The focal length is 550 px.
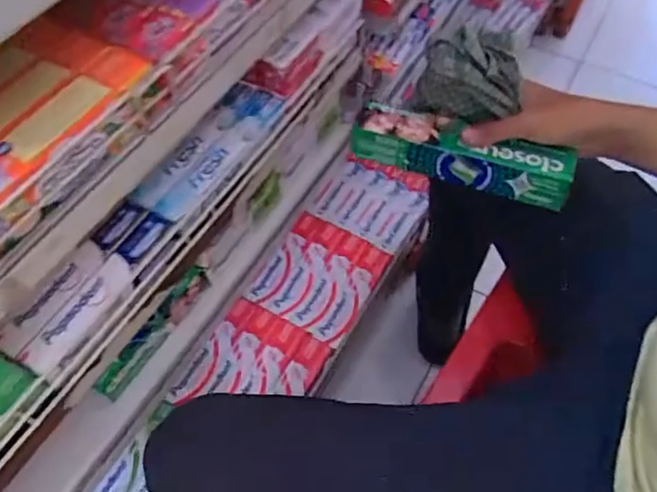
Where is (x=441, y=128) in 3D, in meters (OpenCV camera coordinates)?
(0.106, -0.111, 0.514)

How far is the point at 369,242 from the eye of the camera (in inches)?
38.58

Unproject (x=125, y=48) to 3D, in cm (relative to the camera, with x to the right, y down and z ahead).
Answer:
(-14.3, -14.0, 38.6)

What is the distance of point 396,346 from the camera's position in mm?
1081

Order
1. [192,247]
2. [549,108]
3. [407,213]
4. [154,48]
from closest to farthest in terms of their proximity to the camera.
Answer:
[154,48] < [549,108] < [192,247] < [407,213]

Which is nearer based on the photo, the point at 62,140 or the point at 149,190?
the point at 62,140

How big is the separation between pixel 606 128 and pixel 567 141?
0.106 ft

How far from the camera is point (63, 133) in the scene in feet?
1.115

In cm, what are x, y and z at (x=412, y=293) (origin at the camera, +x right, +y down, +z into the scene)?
(17.3, 9.7, 112.1)

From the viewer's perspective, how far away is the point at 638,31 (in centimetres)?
161.1

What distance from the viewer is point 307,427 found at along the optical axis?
511 mm

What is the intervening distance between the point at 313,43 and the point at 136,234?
27.0 centimetres

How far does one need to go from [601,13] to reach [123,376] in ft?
5.564

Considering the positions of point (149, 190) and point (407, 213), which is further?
point (407, 213)

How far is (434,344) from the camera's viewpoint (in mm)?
1095

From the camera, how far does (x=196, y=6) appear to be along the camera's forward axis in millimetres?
406

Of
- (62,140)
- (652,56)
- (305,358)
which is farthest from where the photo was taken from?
(652,56)

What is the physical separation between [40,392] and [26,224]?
0.511 feet

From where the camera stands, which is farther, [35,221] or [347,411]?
[347,411]

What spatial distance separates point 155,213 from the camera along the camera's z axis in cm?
50.3

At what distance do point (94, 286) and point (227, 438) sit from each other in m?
0.179

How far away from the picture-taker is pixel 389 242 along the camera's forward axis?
98.1cm

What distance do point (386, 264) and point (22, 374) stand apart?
25.23 inches
